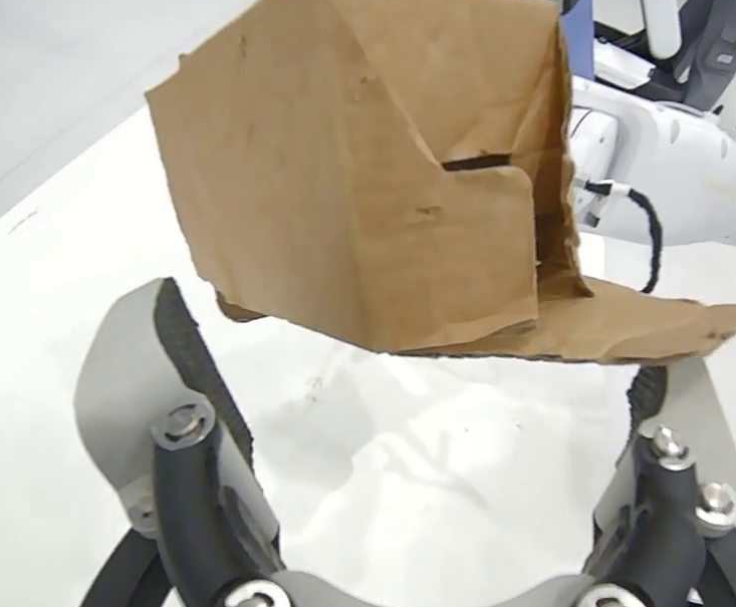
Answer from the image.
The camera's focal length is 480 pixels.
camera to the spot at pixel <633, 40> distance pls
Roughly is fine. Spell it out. two hundred twenty-four centimetres
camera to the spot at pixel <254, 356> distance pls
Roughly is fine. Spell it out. forty-three centimetres
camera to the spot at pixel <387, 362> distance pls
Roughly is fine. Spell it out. forty-five centimetres
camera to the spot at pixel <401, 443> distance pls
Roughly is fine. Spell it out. forty-one centimetres
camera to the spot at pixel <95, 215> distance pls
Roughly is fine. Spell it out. forty-eight centimetres
